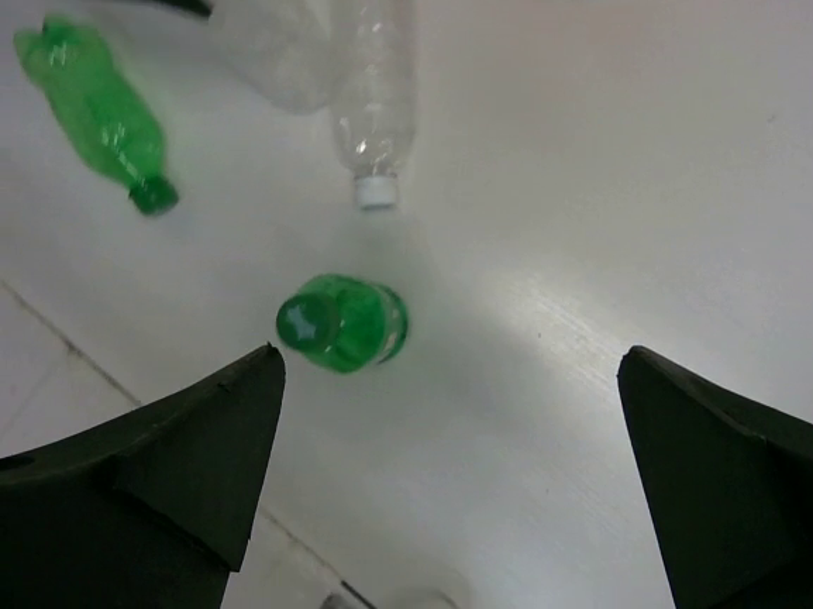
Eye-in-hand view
Prompt: Which way in the image should the white-capped bottle at x=374, y=102 be dragged so it ends up nearer the green bottle at x=107, y=121, right or left?
Response: left

Prompt: If the camera photo were rotated 360 degrees, which side of the green bottle at x=107, y=121 would the white-capped bottle at x=374, y=102 appear on: left or right?
Response: right

